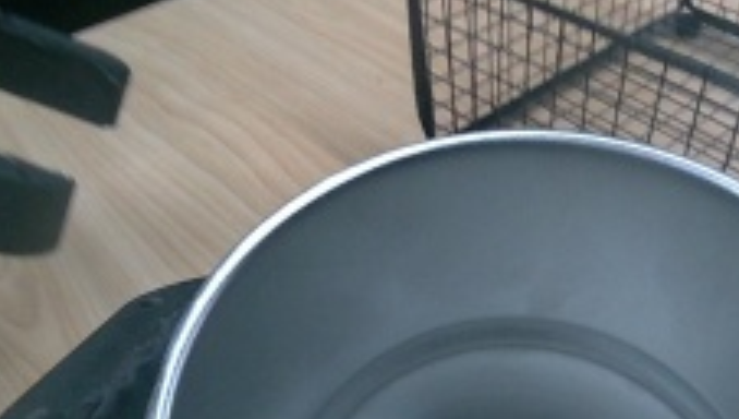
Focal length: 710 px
Prompt: How far is the steel cup located at (554, 407) from me, looking through this camera?
Response: 0.096 metres.

Prompt: Can you tell how far the spot at pixel (1, 292) is from the camera?
Response: 0.309 metres.

Prompt: i need the depth for the spot at pixel (613, 322)
Response: 0.090 metres.

Prompt: Between the steel cup located at (554, 407) and the spot at pixel (1, 292), how far is it?
Response: 0.277 metres.

